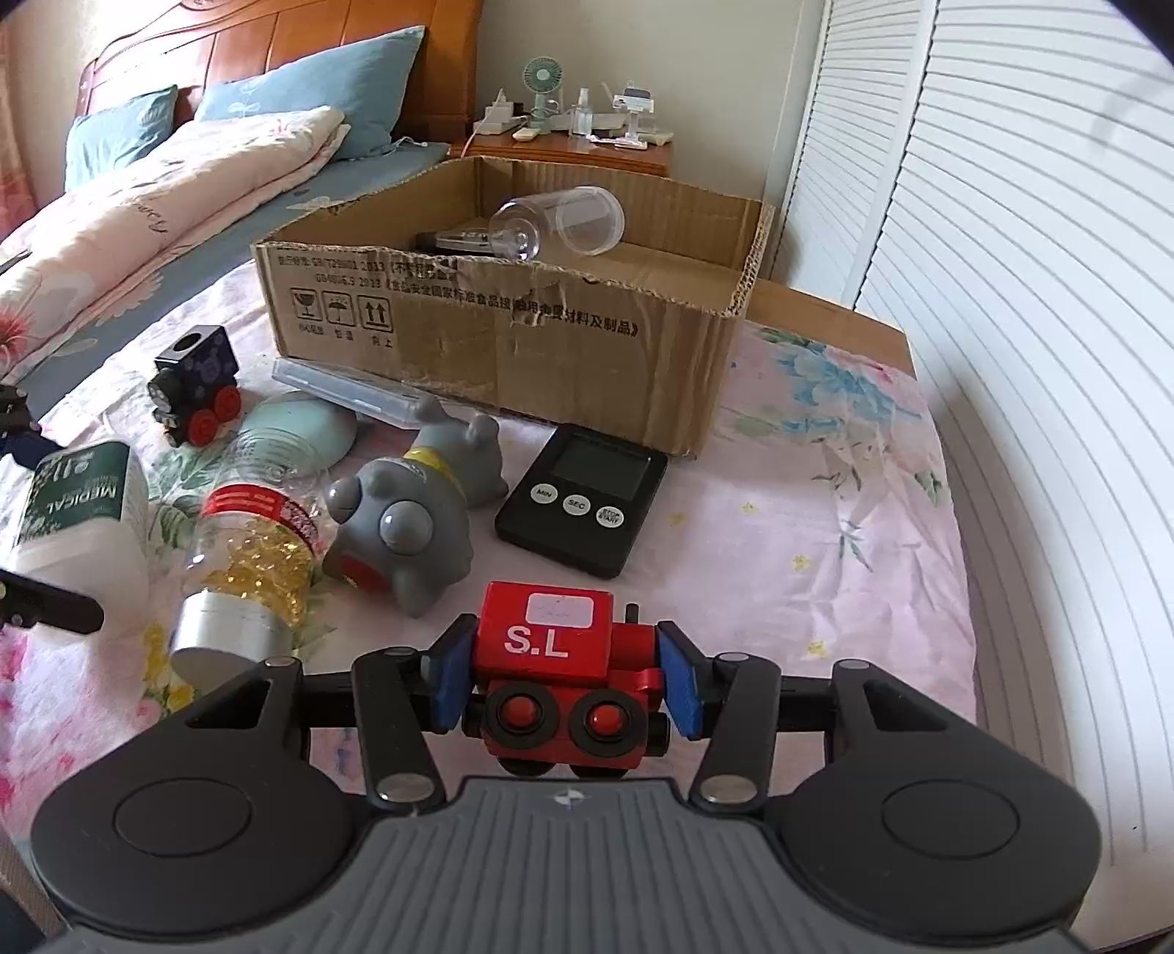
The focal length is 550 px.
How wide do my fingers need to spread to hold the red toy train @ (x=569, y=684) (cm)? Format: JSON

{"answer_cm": 4.5}

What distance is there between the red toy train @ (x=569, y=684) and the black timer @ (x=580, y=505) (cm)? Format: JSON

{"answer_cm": 10.2}

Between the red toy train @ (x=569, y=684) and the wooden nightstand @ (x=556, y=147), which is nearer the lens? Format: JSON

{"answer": "red toy train"}

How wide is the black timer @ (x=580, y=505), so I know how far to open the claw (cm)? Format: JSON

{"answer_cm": 5.2}

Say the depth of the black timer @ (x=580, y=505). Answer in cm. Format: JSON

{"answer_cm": 21.6}

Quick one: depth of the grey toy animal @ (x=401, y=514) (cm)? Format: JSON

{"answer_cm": 16.8}

